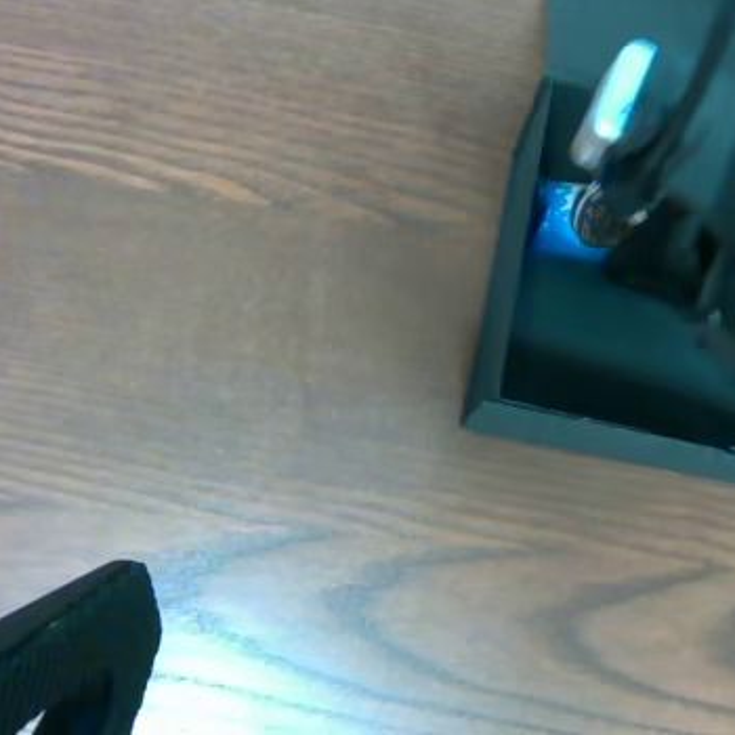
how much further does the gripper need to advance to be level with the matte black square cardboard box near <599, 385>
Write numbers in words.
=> twenty-eight centimetres
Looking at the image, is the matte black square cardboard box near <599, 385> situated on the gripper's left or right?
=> right
